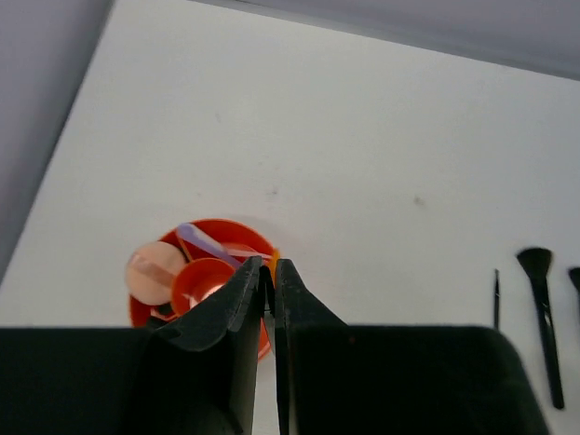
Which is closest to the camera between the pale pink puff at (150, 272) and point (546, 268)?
pale pink puff at (150, 272)
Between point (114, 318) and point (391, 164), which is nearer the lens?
point (114, 318)
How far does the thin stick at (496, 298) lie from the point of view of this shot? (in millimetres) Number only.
452
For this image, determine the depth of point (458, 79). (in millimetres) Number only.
556
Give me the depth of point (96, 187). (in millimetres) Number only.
450
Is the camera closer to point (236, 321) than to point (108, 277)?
yes
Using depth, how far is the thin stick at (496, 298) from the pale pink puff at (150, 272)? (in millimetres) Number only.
407
